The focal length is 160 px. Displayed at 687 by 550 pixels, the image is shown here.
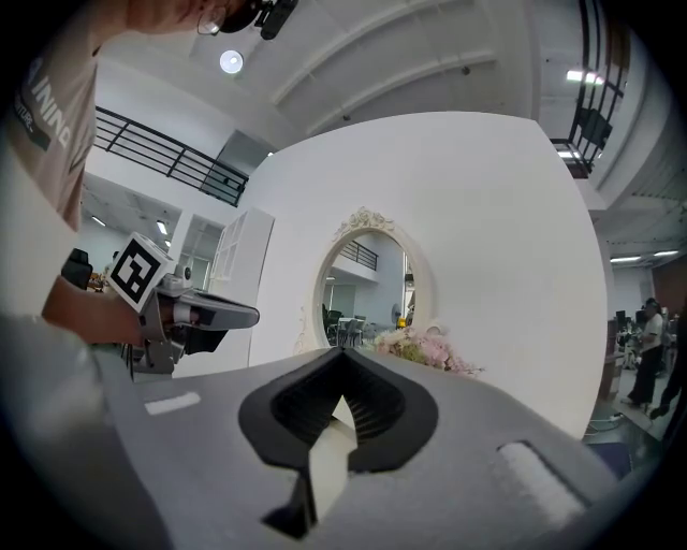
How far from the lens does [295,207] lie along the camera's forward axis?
1.152 meters

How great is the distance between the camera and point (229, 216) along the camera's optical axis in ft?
9.485

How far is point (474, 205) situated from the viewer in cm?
42.4

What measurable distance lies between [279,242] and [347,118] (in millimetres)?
4384

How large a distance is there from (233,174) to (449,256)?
4412 mm

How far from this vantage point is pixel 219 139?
8.618 ft

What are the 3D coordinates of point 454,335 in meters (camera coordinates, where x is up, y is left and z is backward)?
(-0.182, -0.311, -0.388)

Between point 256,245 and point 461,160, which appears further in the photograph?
point 256,245

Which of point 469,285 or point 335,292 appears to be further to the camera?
point 335,292

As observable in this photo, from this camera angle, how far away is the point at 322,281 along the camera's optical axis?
76.4 cm

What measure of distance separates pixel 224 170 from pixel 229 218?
1325 millimetres

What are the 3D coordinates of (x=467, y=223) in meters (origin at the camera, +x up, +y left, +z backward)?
(0.147, -0.389, -0.430)

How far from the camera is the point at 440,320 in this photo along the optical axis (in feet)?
1.380

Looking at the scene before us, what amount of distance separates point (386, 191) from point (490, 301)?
555mm

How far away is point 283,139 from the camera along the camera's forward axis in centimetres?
363.1

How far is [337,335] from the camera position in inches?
26.16
